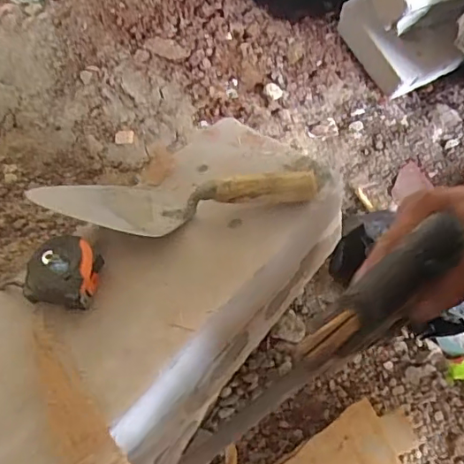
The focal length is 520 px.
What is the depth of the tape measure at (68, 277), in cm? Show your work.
Endpoints: (26, 265), (103, 265)
Actual size ≈ 7.7 cm
Size in pixels = 103 - 26 = 77 px
Distance from the camera = focal length × actual size / size in pixels = 520 × 7.7 / 77 = 52.0 cm
